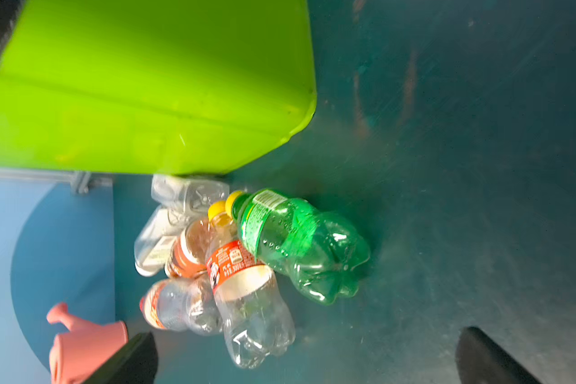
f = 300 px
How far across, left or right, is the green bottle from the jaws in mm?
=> Right 11 millimetres
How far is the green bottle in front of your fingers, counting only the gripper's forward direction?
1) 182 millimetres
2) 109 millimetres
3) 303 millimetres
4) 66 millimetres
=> 2
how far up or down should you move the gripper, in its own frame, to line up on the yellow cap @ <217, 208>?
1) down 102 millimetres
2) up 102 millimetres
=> 1
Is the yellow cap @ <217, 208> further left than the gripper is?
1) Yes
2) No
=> 1
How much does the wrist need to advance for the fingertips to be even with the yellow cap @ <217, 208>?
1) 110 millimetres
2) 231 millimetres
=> 2
